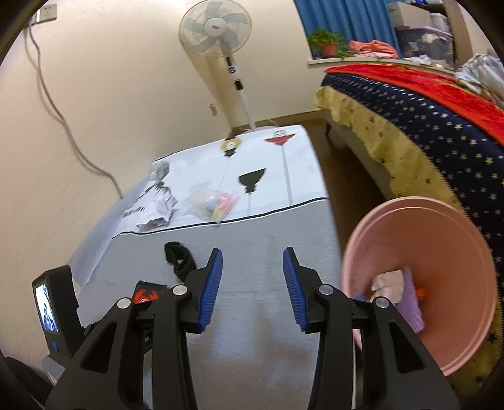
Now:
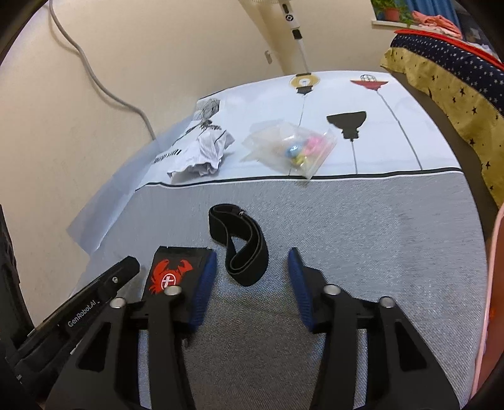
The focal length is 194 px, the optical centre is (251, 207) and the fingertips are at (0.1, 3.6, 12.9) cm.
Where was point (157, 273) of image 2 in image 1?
[137, 298]
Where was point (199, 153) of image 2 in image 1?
[156, 211]
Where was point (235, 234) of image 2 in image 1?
[179, 258]
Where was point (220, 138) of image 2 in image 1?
[169, 200]
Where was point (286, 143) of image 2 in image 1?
[207, 202]
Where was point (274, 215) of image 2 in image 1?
[199, 246]
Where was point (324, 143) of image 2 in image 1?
[230, 199]
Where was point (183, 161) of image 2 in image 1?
[146, 216]
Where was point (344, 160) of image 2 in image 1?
[242, 208]
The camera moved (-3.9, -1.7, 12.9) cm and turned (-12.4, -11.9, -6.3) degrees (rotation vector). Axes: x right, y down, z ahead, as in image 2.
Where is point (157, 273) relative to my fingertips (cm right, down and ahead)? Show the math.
Match in image 1: (137, 298)
Lens distortion: too large to triangulate
Estimated depth ≈ 15.7 cm
Right of the camera ≈ -8.7 cm
Down from the camera ≈ 6.2 cm
From the fingertips = (right, down, depth) − fingertips = (-8.7, 6.2, 15.7) − (0.1, 3.6, 12.9) = (-8.8, 2.6, 2.8) cm
Is that point where the fingertips would close? no
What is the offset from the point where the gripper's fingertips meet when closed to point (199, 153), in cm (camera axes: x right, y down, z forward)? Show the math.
Match in image 1: (156, 211)
Lens distortion: small
With the camera's turn undone = (156, 211) rotated by (12.4, 11.9, 6.3) degrees = (203, 162)
Disparity in y = 162 − 153 = 9 px, too small to triangulate
Estimated depth ≈ 25.2 cm
Right of the camera ≈ -7.1 cm
Down from the camera ≈ -7.4 cm
From the fingertips = (right, down, depth) − fingertips = (-7.1, -7.4, 25.2) − (0.1, 3.6, 12.9) = (-7.2, -11.0, 12.3) cm
Is that point where the fingertips would close? no
